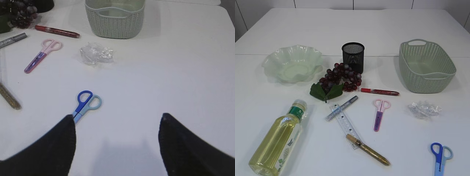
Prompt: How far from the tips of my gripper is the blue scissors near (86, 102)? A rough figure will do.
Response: Straight-line range from the fingertips to the blue scissors near (86, 102): 26 centimetres.

